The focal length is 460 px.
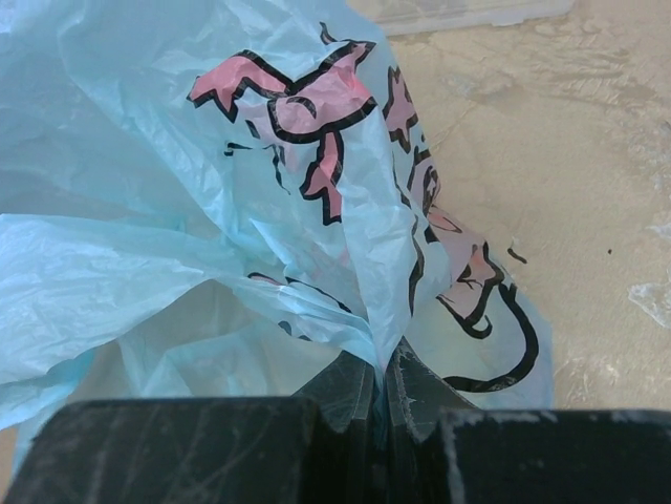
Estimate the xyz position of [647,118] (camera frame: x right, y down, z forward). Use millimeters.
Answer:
(179, -77, 242)

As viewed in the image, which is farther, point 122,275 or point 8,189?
point 8,189

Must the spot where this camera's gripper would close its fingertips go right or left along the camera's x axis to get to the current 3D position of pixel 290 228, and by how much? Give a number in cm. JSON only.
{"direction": "left", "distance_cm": 2.7}

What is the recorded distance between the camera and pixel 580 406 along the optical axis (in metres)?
0.22

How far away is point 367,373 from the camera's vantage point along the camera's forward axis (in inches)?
3.81

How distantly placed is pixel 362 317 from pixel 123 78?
10.1cm

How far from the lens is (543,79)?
0.875 ft

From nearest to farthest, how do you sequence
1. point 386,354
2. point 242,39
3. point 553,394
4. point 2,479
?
point 386,354 < point 242,39 < point 553,394 < point 2,479

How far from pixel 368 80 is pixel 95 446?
109 millimetres

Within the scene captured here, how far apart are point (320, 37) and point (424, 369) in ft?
0.29

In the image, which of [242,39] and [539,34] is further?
[539,34]

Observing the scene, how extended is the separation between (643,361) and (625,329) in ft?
0.06

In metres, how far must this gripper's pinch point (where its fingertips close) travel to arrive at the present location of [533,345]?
0.12

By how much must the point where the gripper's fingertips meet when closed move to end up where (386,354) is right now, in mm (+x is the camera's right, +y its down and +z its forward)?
(-3, -4, -40)

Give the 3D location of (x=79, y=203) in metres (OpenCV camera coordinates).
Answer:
(-0.087, -0.017, 0.166)

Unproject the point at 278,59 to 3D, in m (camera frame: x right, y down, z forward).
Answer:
(-0.014, -0.049, 0.119)

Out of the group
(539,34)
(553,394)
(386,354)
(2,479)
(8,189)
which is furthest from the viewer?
(2,479)

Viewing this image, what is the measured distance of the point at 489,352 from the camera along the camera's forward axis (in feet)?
0.77

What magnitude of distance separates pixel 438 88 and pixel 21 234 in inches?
9.23

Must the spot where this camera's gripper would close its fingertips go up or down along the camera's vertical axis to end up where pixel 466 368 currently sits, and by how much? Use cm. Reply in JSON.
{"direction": "down", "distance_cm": 3.3}

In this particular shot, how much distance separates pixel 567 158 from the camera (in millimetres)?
251

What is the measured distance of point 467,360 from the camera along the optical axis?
0.23m

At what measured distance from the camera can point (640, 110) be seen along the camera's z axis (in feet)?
0.80

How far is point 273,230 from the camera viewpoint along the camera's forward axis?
0.13 m

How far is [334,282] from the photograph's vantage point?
11.6 centimetres

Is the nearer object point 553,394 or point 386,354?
point 386,354

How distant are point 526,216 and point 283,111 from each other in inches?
7.21
